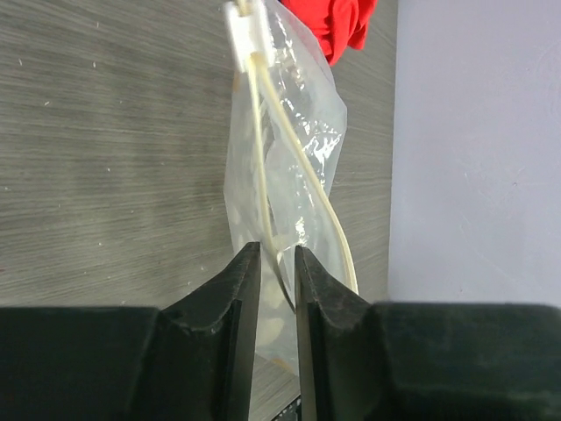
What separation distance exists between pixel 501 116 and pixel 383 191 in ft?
0.833

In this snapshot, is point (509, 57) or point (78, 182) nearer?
point (78, 182)

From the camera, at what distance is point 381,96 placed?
0.633 metres

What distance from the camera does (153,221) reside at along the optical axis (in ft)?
0.899

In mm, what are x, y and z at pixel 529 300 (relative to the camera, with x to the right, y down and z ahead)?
(461, 164, 631)

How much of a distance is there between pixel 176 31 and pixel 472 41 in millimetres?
610

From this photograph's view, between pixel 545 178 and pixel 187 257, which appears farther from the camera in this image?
pixel 545 178

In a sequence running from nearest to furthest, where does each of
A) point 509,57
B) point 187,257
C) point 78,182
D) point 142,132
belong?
point 78,182 < point 142,132 < point 187,257 < point 509,57

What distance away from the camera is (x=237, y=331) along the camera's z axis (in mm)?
70

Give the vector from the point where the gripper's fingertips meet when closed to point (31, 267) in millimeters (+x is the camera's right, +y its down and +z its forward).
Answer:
(-151, 17, 59)

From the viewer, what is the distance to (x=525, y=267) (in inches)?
24.81

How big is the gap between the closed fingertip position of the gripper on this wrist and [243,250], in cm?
2.1

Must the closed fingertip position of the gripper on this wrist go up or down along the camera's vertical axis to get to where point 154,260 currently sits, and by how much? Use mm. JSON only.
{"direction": "down", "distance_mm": 22}

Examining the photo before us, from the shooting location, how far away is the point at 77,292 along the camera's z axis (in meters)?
0.231

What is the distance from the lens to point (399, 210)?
757 millimetres

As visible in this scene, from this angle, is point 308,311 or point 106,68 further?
point 106,68

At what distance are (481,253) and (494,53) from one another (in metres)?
0.377

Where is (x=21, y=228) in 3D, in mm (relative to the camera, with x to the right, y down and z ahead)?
(-155, 10, 203)

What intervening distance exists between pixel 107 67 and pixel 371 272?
0.553m

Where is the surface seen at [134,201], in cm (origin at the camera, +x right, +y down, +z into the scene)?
(-11.1, -0.8, 26.0)

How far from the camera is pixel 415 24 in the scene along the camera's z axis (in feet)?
2.316

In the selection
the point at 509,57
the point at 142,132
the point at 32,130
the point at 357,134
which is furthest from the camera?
the point at 509,57

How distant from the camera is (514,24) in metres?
0.608

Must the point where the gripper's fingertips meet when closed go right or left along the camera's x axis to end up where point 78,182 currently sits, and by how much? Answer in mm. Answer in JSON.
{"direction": "left", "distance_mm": 132}

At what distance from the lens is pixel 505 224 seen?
642 millimetres

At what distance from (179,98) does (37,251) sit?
0.509ft

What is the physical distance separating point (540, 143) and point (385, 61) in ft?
1.019
